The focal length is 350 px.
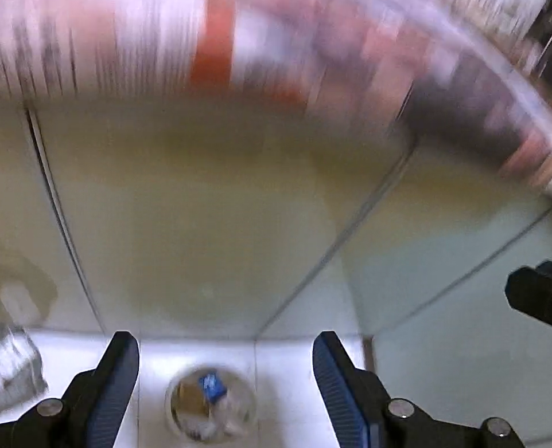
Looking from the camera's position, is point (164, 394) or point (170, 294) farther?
point (164, 394)

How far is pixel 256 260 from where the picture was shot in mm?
460

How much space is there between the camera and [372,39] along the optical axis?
24.8 cm

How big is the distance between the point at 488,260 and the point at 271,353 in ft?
1.864

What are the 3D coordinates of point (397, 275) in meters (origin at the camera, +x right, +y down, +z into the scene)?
(0.202, 0.081, 0.556)

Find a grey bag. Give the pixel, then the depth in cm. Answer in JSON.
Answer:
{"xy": [14, 368], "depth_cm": 57.1}

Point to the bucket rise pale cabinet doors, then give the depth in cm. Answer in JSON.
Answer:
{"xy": [197, 224], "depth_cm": 36.9}

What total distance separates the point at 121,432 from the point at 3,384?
0.293 metres

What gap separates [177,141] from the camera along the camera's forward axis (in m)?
0.265

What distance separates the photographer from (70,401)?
0.066 metres

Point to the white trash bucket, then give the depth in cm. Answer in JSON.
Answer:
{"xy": [211, 410], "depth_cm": 67.4}

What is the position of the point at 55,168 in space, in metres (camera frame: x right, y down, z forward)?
(-0.192, -0.053, 0.266)

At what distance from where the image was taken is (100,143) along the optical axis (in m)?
0.253

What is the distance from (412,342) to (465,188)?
1.620 ft

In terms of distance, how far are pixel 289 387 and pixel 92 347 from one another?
499mm

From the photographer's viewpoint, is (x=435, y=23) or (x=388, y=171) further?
(x=435, y=23)

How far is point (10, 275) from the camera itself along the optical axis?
0.423 metres

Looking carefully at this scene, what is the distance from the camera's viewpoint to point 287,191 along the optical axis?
33.7 centimetres

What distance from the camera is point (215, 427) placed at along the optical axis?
68.0cm

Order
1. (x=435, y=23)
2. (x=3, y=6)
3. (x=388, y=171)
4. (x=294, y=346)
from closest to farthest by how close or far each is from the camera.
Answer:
(x=3, y=6) < (x=388, y=171) < (x=435, y=23) < (x=294, y=346)
